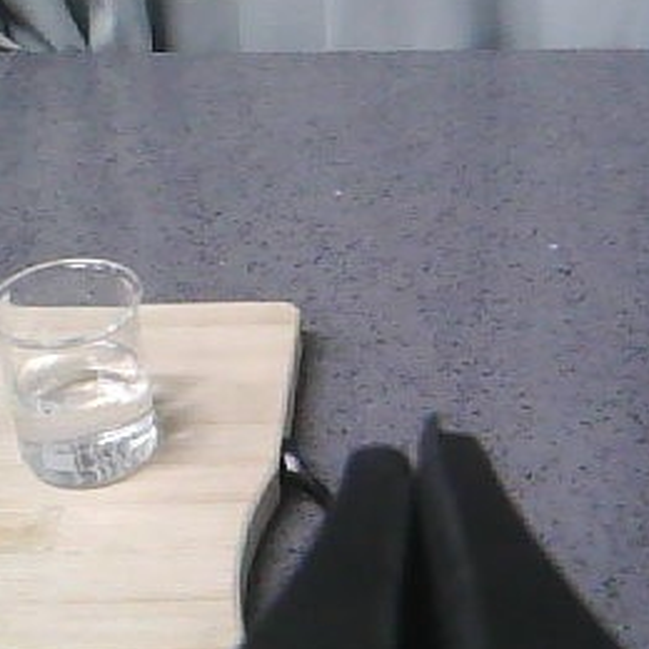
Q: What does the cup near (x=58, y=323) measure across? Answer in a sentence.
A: The real width of the cup near (x=58, y=323) is roughly 4.3 centimetres.
